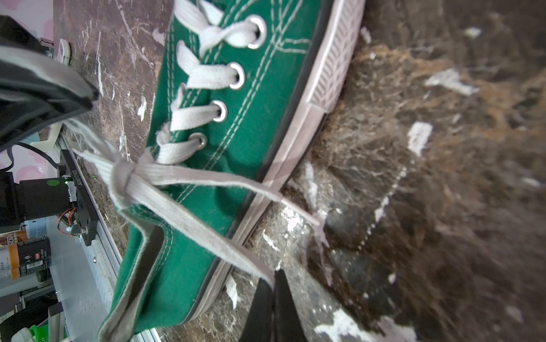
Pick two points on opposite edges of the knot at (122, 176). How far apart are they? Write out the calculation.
Physical size ≈ 2.0 cm
Opposite edges: (118, 207), (125, 159)
Size in pixels = √((125 − 118)² + (207 − 159)²) = 49 px
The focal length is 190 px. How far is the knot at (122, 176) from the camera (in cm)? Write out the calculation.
Distance = focal length × physical size ÷ size in pixels = 190 × 2.0 ÷ 49 = 7.8 cm
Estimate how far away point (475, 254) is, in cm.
6.8
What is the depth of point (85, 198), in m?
0.329
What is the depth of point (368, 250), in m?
0.088
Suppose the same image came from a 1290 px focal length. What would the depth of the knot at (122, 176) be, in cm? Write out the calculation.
Distance = focal length × physical size ÷ size in pixels = 1290 × 2.0 ÷ 49 = 52.7 cm
